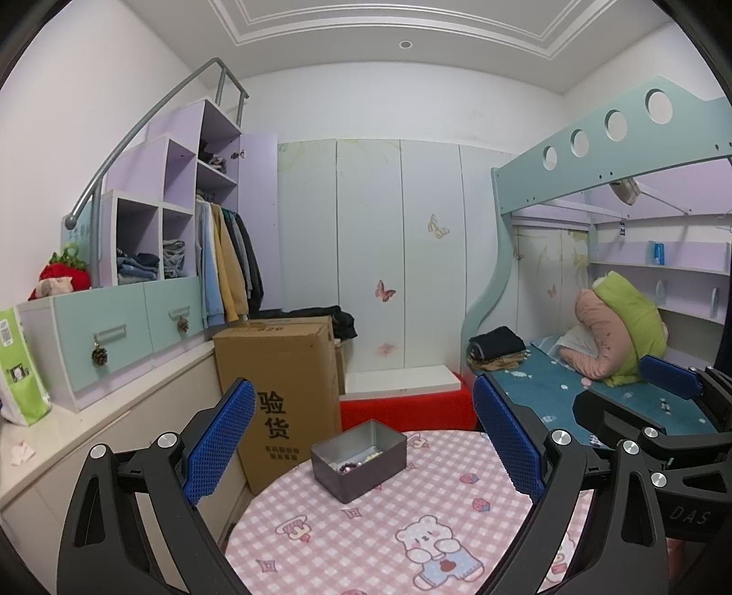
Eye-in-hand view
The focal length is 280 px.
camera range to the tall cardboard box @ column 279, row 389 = 1.020 metres
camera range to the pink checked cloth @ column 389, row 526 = 0.313 metres
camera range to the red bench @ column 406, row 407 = 1.426 metres
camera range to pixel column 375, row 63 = 1.505 metres
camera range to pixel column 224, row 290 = 1.146 metres
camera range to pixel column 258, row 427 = 1.049 metres
